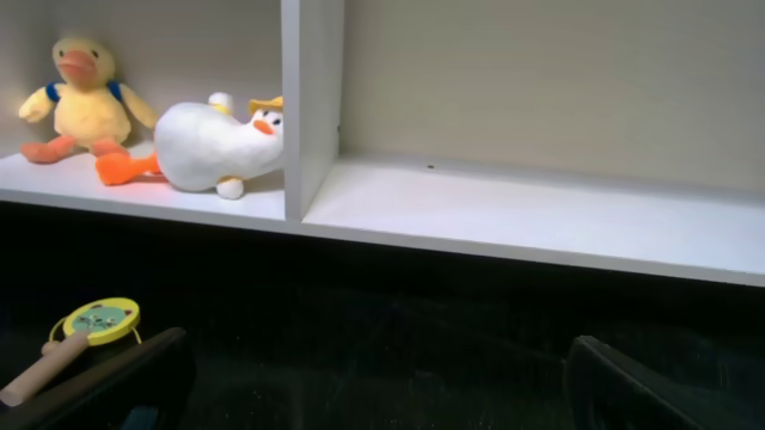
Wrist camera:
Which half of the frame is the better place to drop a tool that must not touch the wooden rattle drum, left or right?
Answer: Right.
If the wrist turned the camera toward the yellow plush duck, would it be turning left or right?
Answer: Left.
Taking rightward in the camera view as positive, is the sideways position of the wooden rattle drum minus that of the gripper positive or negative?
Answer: Negative.
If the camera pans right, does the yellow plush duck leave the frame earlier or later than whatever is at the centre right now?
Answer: Earlier.
